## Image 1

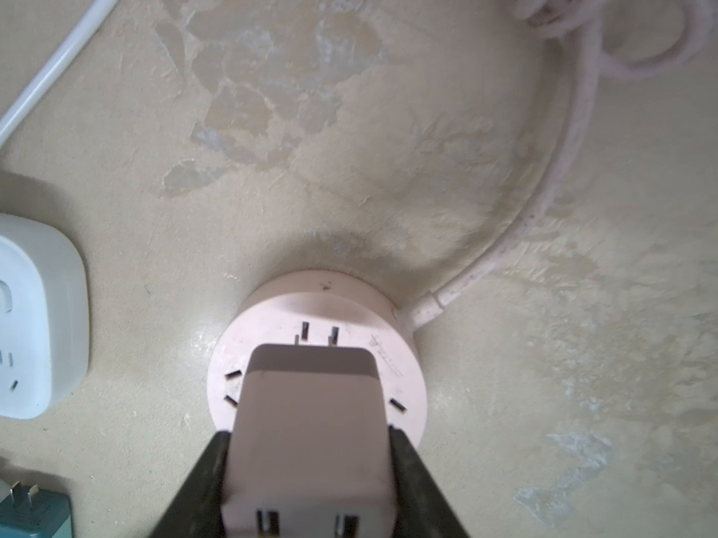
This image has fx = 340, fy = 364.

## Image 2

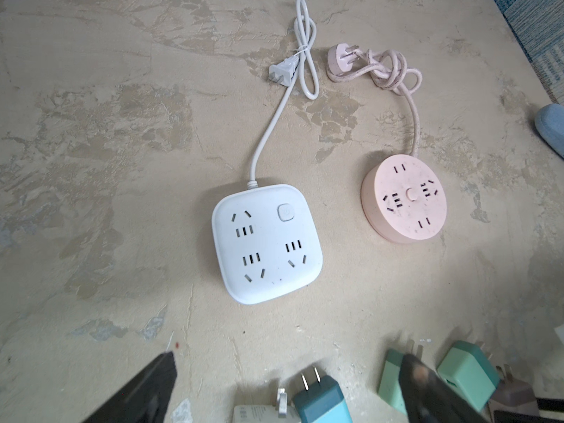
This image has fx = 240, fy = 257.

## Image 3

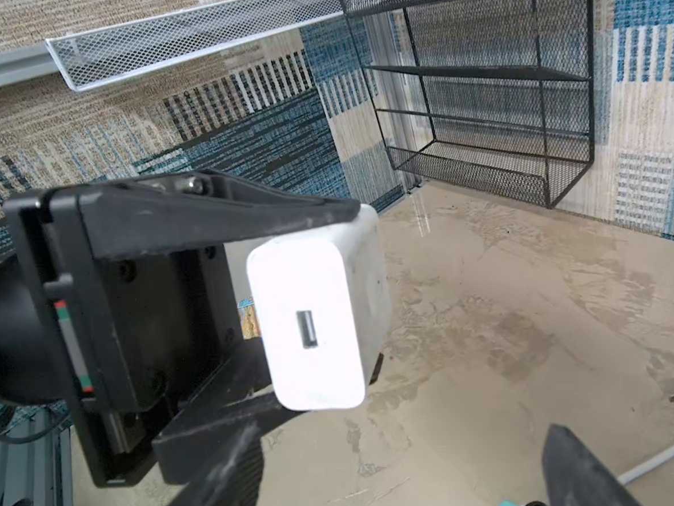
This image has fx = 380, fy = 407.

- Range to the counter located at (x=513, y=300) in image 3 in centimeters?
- About 46.9 cm.
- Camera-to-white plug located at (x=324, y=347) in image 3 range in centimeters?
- About 12.6 cm.
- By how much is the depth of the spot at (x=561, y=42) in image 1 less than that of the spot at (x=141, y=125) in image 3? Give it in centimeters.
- 45.9 cm.
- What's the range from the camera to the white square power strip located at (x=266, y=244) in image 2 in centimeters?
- About 22.5 cm.
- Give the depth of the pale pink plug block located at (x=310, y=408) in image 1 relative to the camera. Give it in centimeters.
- About 9.1 cm.
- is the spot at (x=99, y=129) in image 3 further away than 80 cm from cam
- Nope.
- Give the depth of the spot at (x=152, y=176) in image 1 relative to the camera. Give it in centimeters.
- About 15.5 cm.
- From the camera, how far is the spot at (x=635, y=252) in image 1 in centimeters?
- About 16.7 cm.
